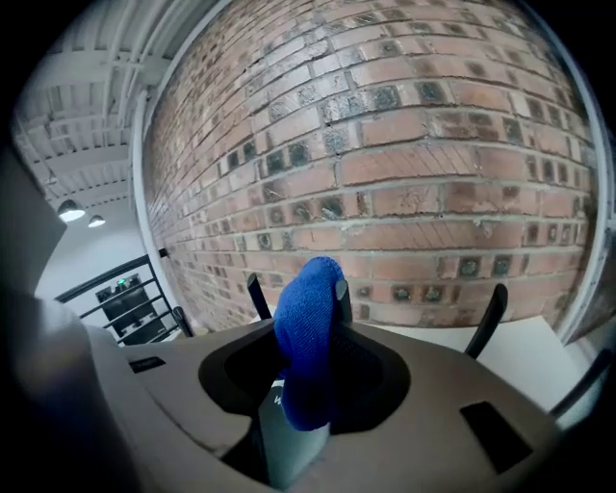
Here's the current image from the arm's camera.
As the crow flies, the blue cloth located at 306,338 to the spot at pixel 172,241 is 1.30 meters.
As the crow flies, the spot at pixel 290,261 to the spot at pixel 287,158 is 0.24 meters.
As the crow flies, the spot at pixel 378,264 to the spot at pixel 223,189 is 0.48 meters.
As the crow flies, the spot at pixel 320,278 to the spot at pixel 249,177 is 0.36 meters.
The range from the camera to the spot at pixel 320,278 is 0.10 meters.
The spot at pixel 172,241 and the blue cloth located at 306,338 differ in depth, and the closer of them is the blue cloth located at 306,338.
